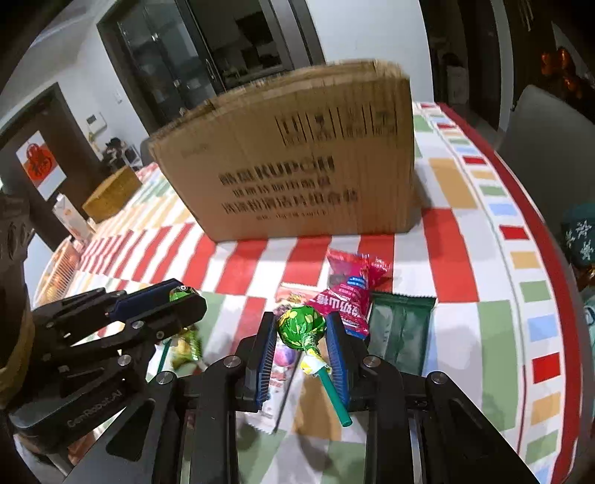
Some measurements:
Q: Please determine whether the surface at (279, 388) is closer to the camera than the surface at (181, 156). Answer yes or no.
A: yes
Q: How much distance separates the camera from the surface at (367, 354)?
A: about 83 mm
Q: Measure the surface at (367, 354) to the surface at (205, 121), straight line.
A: about 187 mm
